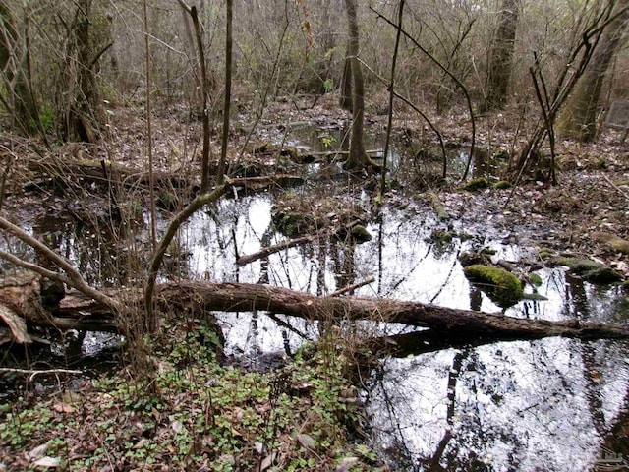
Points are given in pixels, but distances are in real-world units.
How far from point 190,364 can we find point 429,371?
2479 mm

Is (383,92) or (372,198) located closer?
(372,198)

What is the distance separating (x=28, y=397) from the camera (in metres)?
3.57

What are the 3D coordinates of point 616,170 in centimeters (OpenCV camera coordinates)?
(691, -149, 973)

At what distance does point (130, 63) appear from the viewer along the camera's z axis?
10328mm

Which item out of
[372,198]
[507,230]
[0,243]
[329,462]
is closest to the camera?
[329,462]

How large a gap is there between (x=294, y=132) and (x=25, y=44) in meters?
11.8

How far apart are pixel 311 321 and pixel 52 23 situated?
21.2ft

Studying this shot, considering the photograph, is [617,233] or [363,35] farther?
[363,35]

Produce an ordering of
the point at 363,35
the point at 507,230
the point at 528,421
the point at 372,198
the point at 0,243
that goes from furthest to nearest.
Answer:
the point at 363,35
the point at 372,198
the point at 507,230
the point at 0,243
the point at 528,421

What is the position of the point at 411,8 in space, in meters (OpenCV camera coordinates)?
(2.68, -6.31, 11.80)

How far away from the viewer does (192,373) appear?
12.0 feet

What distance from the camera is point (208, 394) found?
3498mm

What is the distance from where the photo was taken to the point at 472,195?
965cm

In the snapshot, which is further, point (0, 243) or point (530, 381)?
point (0, 243)

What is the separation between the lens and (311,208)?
8.36m

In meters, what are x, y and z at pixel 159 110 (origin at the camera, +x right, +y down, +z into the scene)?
(-2.92, -2.36, 8.03)

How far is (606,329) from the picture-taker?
4.86 meters

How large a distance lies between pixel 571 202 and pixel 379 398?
251 inches

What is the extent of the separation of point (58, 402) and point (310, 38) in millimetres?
3576

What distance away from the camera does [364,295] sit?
5.59 m

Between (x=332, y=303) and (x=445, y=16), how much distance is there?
1128 cm

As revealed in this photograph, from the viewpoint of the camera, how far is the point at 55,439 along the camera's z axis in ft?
9.88
